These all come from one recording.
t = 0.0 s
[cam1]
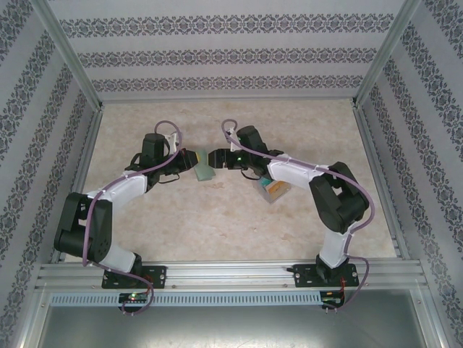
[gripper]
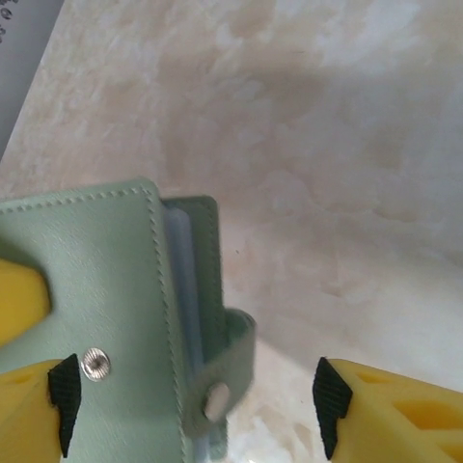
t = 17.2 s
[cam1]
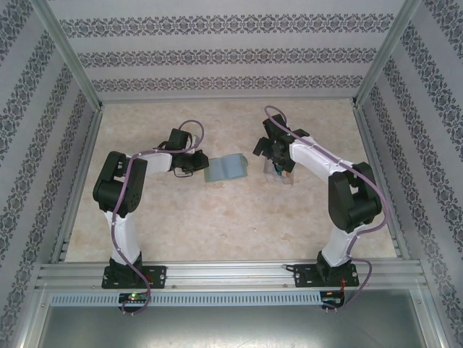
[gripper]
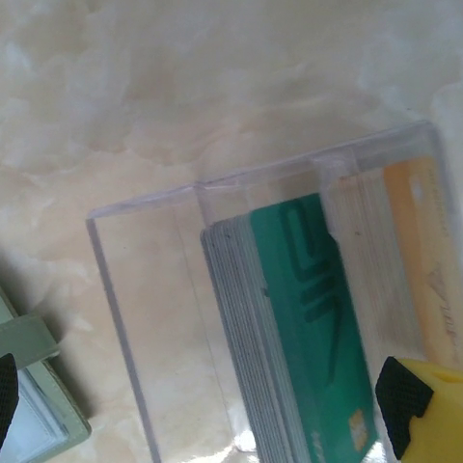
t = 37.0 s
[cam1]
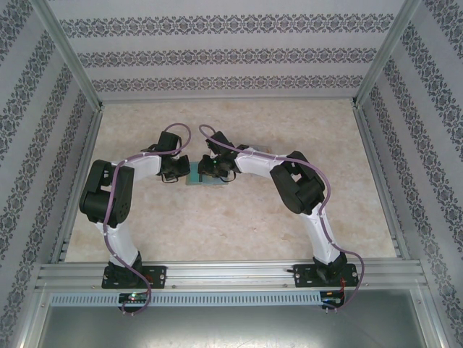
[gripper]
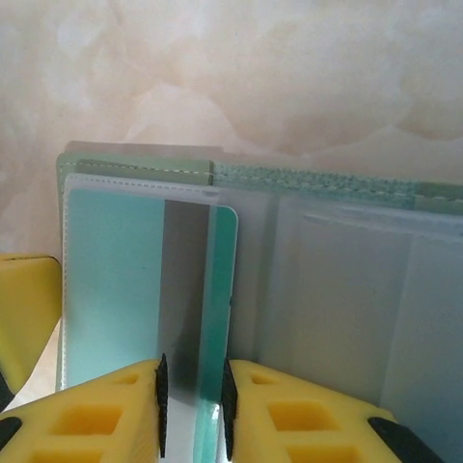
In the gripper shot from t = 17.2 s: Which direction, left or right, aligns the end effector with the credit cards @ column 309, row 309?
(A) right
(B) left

A

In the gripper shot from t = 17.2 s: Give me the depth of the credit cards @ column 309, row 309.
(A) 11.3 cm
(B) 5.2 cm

A

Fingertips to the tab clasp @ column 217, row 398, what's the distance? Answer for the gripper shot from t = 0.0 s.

1.1 cm

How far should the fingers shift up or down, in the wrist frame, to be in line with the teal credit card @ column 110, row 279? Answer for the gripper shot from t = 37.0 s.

up by 1.3 cm

